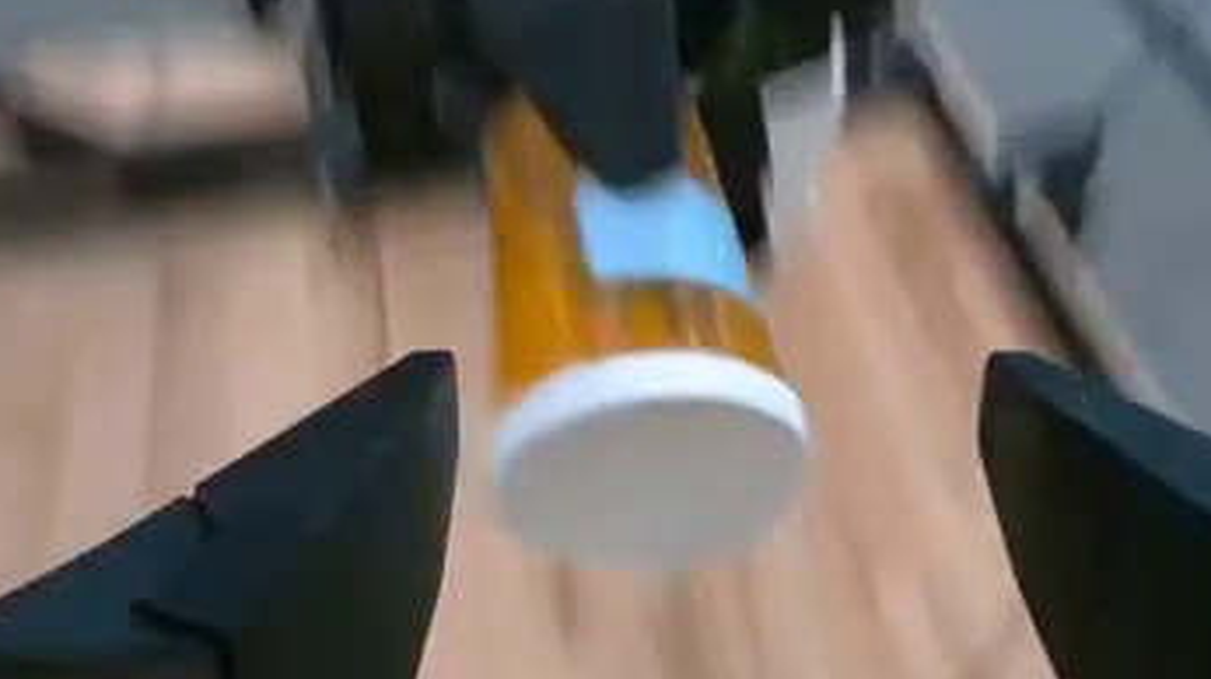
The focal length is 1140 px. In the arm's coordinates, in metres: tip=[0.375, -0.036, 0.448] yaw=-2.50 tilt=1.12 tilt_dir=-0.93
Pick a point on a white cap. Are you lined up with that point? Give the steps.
White cap: at (642, 453)
Spot straight below the gripper: below the picture
Offset right in the picture ≈ -0.009 m
Offset up in the picture ≈ 0.018 m
Picture right, in the arm's axes = (cos(yaw), sin(yaw)) = (cos(-2.50), sin(-2.50)) = (-0.801, -0.598)
Picture up, in the arm's axes = (-sin(yaw), cos(yaw)) = (0.598, -0.801)
Move = offset right * picture right + offset up * picture up = -0.009 * (-0.801, -0.598) + 0.018 * (0.598, -0.801) = (0.018, -0.009) m
Target = tip + move = (0.375, -0.036) + (0.018, -0.009) = (0.393, -0.045) m
Length of the move = sqrt(0.018^2 + (-0.009)^2) = 0.02012 m
Lined up (within 0.02 m)? 0.02012 >= 0.02, so no
